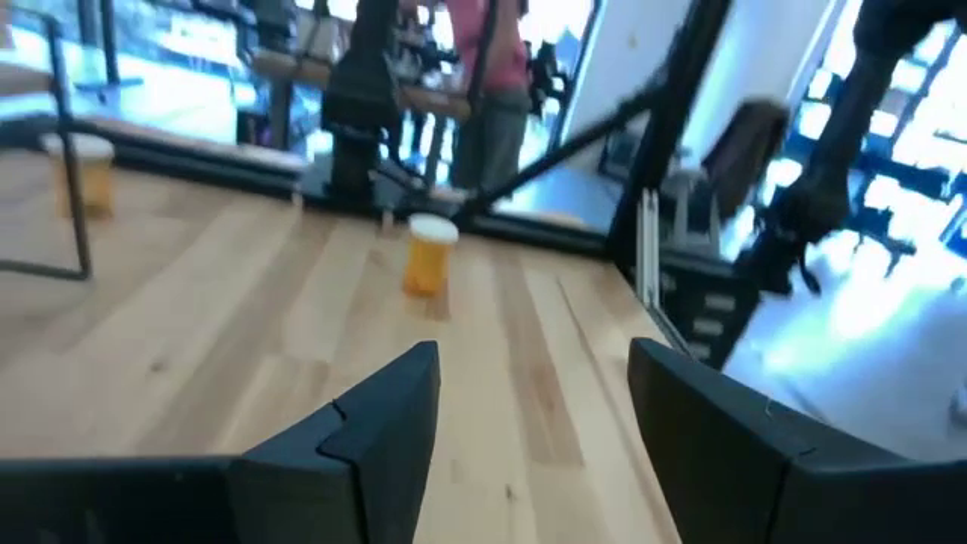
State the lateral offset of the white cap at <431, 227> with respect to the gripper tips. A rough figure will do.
Just about 0.06 meters to the left.
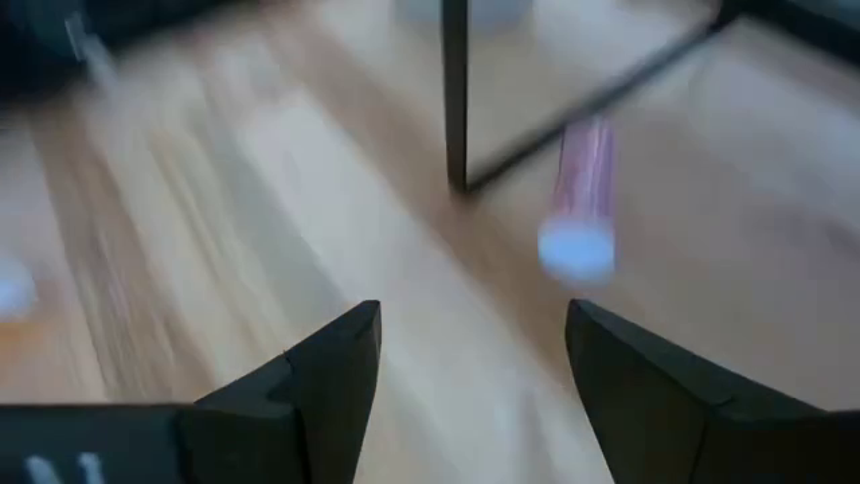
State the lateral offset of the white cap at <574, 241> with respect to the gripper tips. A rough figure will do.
Just about 0.04 meters to the right.
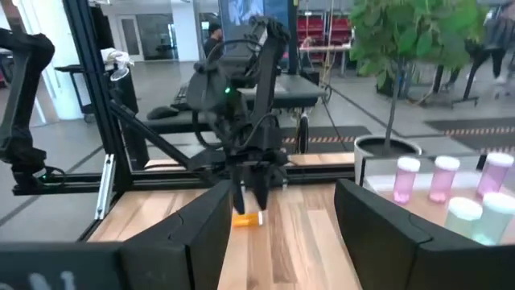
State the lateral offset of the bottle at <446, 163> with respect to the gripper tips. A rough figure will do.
Just about 0.23 meters to the right.
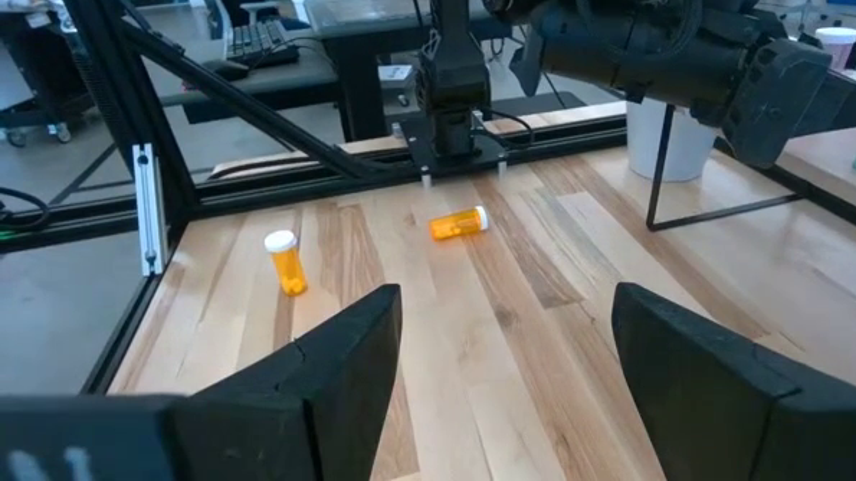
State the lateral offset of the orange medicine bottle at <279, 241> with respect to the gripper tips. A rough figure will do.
Just about 0.18 meters to the left.
